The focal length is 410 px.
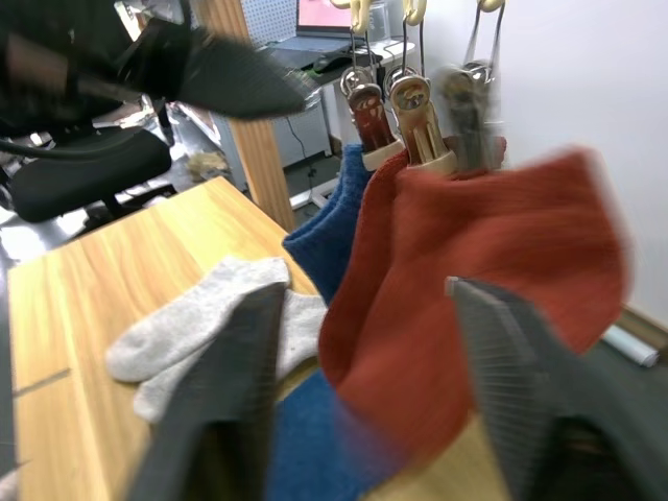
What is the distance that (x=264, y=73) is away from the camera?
15.0cm

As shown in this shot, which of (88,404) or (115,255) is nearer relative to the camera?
(88,404)

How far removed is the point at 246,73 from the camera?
5.96 inches

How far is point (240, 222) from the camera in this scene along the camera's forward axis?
596 mm

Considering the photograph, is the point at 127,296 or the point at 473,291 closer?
the point at 473,291

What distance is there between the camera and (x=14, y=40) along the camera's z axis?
149mm

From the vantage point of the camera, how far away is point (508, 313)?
0.255ft

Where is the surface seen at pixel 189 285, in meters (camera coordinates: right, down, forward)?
(-0.179, 0.044, 0.501)

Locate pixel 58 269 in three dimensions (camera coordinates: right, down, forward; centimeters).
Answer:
(-38.4, 2.8, 56.1)

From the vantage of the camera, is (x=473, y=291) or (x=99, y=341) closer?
(x=473, y=291)

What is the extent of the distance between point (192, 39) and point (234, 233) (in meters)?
0.430

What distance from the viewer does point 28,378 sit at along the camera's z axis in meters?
0.418

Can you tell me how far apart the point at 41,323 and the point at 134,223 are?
0.200 m

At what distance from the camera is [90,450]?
1.146 feet

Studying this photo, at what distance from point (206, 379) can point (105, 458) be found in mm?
359

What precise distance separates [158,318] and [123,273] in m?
0.139

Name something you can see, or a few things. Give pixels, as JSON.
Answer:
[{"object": "laptop screen", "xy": [317, 14]}]

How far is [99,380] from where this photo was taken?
1.324 ft
